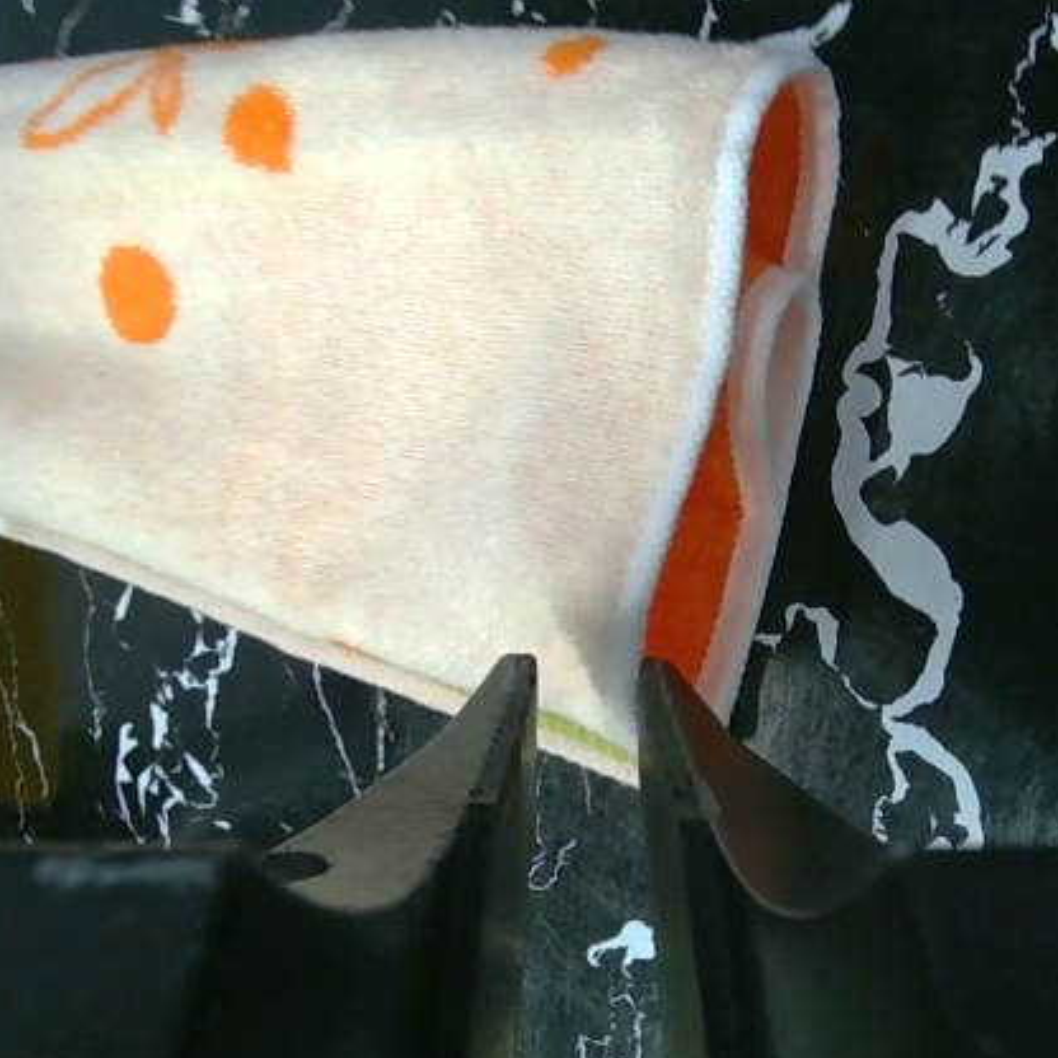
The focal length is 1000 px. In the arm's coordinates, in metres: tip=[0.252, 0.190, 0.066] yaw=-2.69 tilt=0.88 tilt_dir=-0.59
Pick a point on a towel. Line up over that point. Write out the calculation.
Towel: pixel (359, 390)
Going straight down, the gripper lands at: (646, 655)
Error right in the picture ≈ -0.069 m
Error up in the picture ≈ 0.044 m
Picture right, in the arm's axes = (cos(yaw), sin(yaw)) = (cos(-2.69), sin(-2.69)) = (-0.900, -0.436)
Picture up, in the arm's axes = (-sin(yaw), cos(yaw)) = (0.436, -0.900)
Move = error right · picture right + error up · picture up = -0.069 · (-0.900, -0.436) + 0.044 · (0.436, -0.900) = (0.081, -0.010) m
New position = tip + move = (0.252, 0.190) + (0.081, -0.010) = (0.333, 0.180) m
Length of the move = √(0.081² + (-0.010)²) = 0.082 m
Lined up before moving (within 0.02 m)? 0.082 ≥ 0.02, so no
